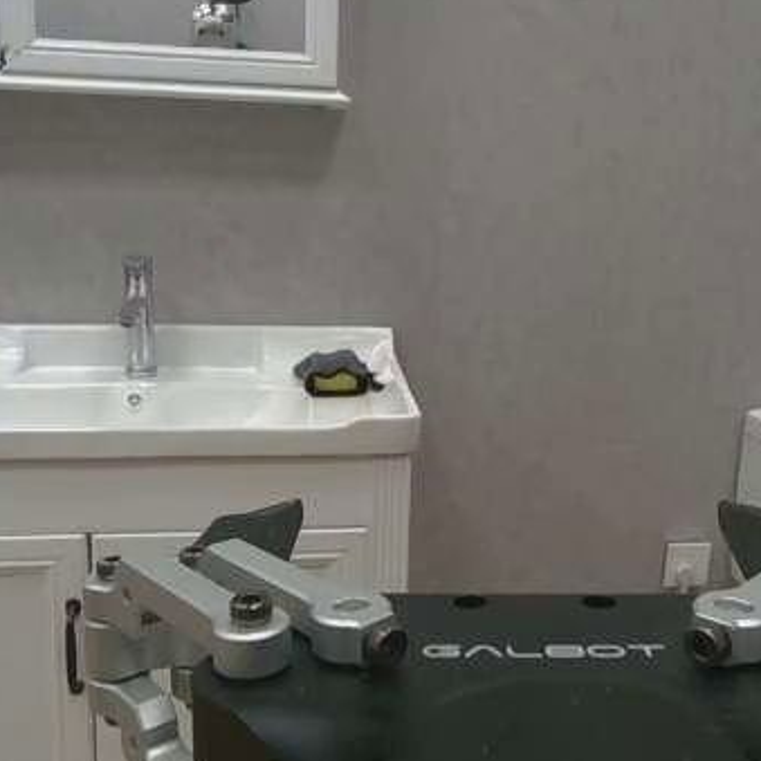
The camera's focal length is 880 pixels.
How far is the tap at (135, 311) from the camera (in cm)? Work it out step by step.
Real span ~ 19.0 cm
Endpoints: (133, 256), (138, 375)
Span in the image = sqrt((138 - 133)**2 + (375 - 256)**2) = 119 px
Distance = focal length * real span / span in the image = 880 * 19.0 / 119 = 140.5 cm
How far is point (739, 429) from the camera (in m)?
1.684
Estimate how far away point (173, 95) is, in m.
1.299
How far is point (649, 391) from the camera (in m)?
1.639
